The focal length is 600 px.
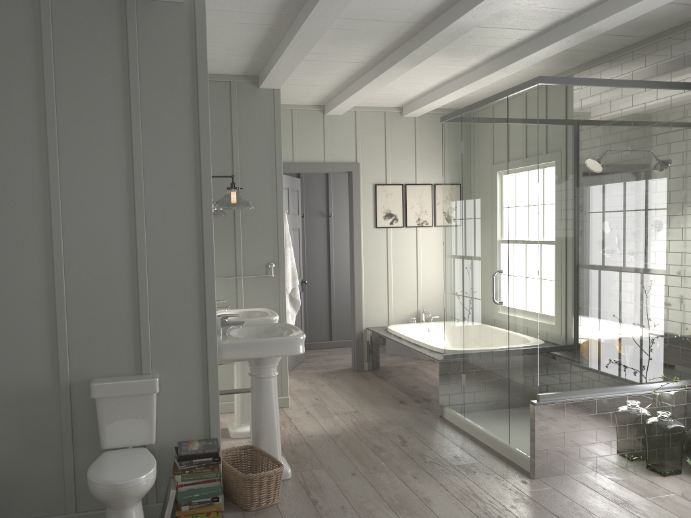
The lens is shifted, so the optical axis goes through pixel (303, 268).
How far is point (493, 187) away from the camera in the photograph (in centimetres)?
394

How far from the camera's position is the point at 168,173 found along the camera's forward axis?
121 inches

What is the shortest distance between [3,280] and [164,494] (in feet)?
4.52

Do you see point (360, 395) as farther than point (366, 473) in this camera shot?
Yes

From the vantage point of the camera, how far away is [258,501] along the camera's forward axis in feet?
10.6

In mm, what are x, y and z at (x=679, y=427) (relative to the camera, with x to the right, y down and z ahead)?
(2210, 936, 3512)

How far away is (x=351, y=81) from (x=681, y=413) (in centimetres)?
349

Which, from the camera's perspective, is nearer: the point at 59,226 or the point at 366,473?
the point at 59,226

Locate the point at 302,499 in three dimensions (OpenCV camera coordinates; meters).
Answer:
(-0.01, 1.30, 3.35)

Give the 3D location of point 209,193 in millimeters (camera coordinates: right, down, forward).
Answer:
(-492, -389, 3114)

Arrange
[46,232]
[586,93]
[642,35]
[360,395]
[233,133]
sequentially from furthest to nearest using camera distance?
[360,395] > [233,133] > [642,35] > [586,93] > [46,232]

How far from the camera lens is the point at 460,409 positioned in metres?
4.50

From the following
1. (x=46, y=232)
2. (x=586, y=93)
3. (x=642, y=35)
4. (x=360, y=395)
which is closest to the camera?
(x=46, y=232)

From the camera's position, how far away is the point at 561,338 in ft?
11.7

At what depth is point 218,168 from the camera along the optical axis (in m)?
4.87

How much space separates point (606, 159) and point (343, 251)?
425cm

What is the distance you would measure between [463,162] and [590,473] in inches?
86.6

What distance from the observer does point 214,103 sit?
483 centimetres

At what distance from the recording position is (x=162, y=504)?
3.14 m

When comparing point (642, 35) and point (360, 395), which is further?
point (360, 395)

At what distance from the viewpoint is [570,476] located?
11.7 feet

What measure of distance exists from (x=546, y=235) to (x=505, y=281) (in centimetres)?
45

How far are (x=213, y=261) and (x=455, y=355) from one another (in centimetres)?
226
